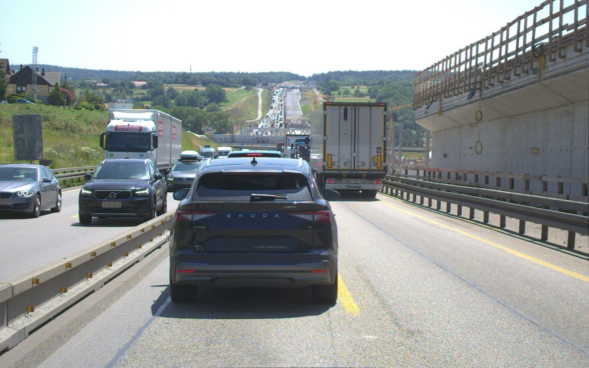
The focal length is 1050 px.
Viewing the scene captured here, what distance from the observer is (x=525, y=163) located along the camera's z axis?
134 feet

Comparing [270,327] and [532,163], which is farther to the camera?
[532,163]

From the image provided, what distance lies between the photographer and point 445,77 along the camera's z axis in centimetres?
5292

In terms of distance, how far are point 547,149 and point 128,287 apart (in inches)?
1062

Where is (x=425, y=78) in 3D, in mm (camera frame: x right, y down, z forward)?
(7716, -5855, 60765)

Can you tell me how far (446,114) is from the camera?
53.9 metres

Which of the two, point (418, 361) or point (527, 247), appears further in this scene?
point (527, 247)

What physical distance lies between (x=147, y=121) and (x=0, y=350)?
4763 centimetres

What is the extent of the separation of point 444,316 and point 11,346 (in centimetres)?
453

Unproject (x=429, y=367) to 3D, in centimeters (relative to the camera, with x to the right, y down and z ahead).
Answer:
(104, 142, 802)

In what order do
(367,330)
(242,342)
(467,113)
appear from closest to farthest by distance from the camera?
(242,342), (367,330), (467,113)

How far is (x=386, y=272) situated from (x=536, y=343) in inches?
235

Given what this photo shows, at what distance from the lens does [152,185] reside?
26438mm

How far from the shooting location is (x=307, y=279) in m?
10.3

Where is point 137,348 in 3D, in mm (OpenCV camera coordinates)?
(-1278, 1383, 8674)

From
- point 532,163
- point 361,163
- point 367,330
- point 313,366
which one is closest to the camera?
point 313,366

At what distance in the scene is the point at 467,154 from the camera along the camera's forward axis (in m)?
53.8

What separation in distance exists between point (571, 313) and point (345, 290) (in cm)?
290

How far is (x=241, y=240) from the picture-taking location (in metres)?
10.3

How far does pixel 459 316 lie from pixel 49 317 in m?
4.11

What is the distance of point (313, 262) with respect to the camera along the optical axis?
1036 cm

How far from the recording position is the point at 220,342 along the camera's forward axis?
9051mm
